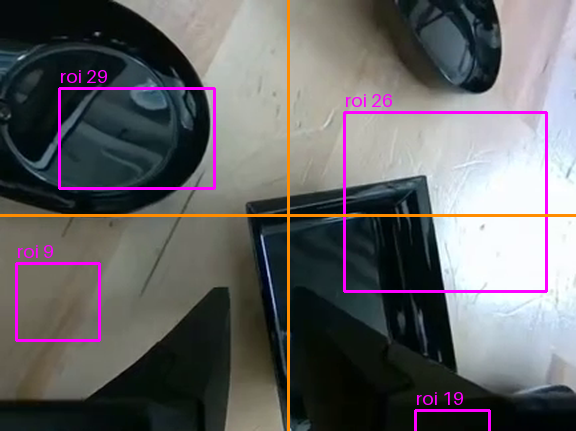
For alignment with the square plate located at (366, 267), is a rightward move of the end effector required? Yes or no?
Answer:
yes
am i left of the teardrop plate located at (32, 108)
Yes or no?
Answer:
no
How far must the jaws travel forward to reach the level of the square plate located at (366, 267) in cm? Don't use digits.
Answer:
three centimetres
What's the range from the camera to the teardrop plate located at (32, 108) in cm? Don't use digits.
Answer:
nine centimetres
